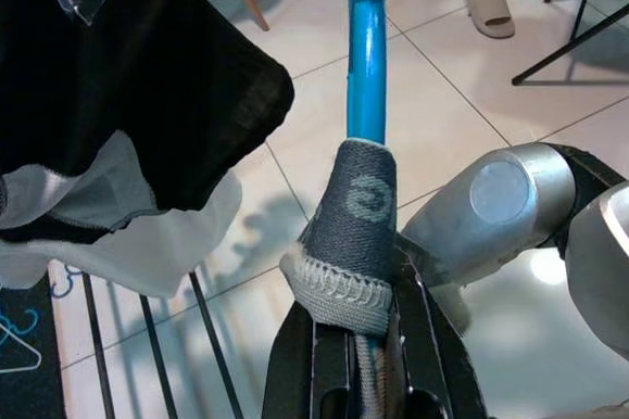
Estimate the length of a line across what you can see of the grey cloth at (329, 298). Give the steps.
Physical size: about 1.7 cm
Endpoints: (294, 297), (391, 300)
Size in the image = sqrt((391 - 294)^2 + (300 - 297)^2) = 97 px
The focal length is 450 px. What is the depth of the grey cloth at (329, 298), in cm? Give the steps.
Distance from the camera = focal length * physical size / size in the image = 450 * 1.7 / 97 = 7.9 cm
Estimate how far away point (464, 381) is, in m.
0.068
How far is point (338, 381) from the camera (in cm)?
6.8
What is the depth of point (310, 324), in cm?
7.7
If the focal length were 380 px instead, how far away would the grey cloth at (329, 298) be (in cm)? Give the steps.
Distance from the camera = focal length * physical size / size in the image = 380 * 1.7 / 97 = 6.7 cm
